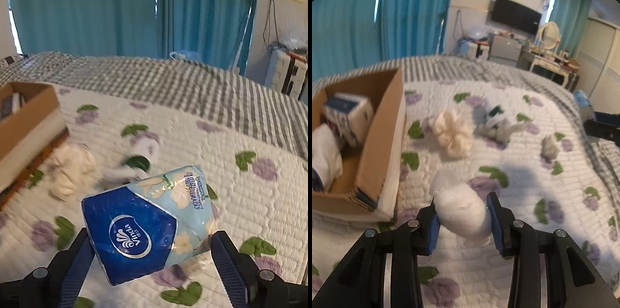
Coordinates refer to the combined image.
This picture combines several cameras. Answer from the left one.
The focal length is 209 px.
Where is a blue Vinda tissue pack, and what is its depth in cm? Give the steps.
Location: (144, 228)
Opposite edges: (138, 180), (166, 268)
Size in the image = √((166 - 138)² + (268 - 180)²) = 92 px
True size ≈ 5.2 cm
Distance from the camera = focal length · true size / size in the image = 209 · 5.2 / 92 = 11.8 cm
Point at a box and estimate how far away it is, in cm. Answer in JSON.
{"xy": [2, 140], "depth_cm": 23.9}
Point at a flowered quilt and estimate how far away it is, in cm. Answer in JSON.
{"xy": [255, 194], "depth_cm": 26.6}
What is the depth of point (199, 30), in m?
1.655
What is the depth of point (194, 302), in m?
0.198
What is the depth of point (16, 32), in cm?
64.9
